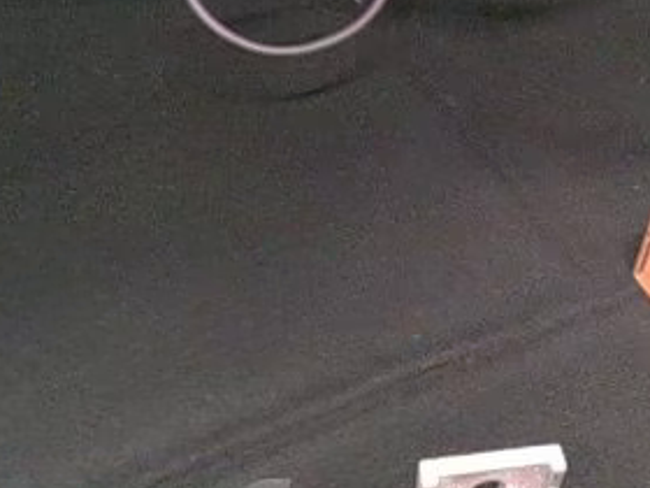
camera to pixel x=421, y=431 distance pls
26.9 centimeters.

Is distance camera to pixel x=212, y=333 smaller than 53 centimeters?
Yes.

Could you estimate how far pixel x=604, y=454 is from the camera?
26.3 centimeters.

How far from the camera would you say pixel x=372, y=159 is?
33.7 centimeters.

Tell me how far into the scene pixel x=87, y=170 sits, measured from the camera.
33.2 centimeters.

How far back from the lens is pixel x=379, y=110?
35.4 centimeters.

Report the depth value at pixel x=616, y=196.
32.7 centimeters.

